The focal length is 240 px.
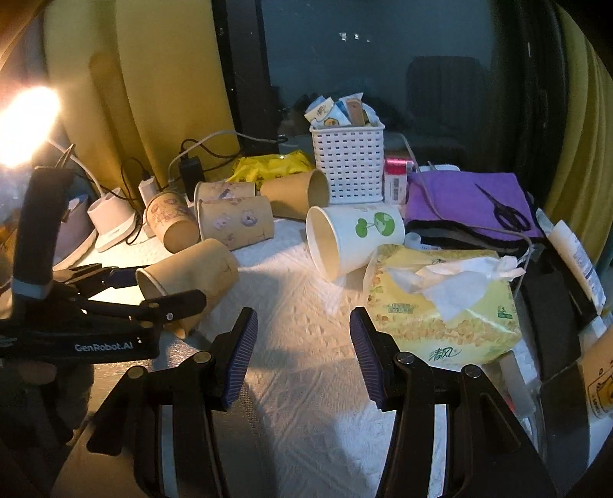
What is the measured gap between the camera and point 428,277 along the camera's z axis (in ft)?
0.46

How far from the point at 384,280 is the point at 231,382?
0.12 m

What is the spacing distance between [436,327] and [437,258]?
5.7 centimetres

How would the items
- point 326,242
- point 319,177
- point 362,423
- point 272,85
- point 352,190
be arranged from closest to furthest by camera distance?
point 362,423 → point 326,242 → point 319,177 → point 352,190 → point 272,85

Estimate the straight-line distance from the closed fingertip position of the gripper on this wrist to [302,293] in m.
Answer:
0.09

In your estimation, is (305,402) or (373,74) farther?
(373,74)

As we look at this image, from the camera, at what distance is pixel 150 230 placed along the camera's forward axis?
32.8cm

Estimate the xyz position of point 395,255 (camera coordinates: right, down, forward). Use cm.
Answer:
(7.2, 0.3, 17.6)

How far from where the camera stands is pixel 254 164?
336 millimetres

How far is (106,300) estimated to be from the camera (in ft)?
0.76

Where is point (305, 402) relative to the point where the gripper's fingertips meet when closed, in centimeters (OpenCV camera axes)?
(0.0, 7.0, 1.3)

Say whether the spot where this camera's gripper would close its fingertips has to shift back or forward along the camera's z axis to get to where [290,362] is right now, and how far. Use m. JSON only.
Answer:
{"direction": "forward", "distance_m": 0.040}

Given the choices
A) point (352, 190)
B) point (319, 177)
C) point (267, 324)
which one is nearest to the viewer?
point (267, 324)

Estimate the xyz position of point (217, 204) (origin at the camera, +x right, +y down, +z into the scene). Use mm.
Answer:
(-96, -52, 248)

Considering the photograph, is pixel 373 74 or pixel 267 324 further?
pixel 373 74

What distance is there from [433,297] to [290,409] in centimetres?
12.2

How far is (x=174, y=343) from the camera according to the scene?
18.4cm

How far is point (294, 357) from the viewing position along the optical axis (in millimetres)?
171

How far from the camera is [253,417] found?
0.13 metres

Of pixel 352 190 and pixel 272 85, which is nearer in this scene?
pixel 352 190

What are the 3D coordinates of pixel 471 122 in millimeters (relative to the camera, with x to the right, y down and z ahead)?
(544, -416, 531)

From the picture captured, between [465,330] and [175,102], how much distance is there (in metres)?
0.45

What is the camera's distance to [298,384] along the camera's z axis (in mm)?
154

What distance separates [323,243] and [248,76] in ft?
1.06

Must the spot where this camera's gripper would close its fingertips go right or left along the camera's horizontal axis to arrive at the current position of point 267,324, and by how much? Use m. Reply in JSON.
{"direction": "left", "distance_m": 0.032}

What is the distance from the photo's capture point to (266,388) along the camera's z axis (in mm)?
153

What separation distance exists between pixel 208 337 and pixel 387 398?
0.564 feet
